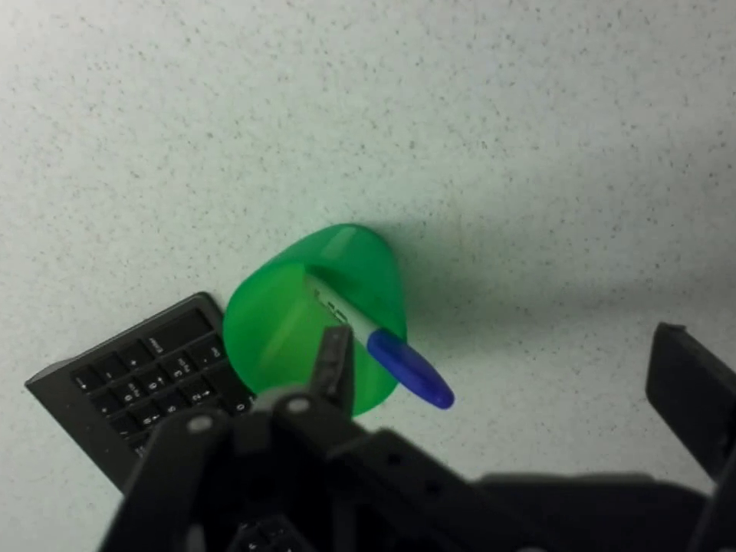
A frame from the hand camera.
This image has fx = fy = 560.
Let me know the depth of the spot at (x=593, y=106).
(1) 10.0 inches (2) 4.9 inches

1

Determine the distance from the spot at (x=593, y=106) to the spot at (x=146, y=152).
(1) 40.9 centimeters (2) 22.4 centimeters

2

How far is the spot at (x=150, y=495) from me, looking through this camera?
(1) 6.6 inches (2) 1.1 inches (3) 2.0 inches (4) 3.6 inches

4

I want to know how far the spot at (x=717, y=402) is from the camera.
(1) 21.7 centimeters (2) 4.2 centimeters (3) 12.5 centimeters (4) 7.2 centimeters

3

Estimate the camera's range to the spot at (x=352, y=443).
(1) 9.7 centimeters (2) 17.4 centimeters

1

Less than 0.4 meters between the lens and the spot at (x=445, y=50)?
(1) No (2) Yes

2

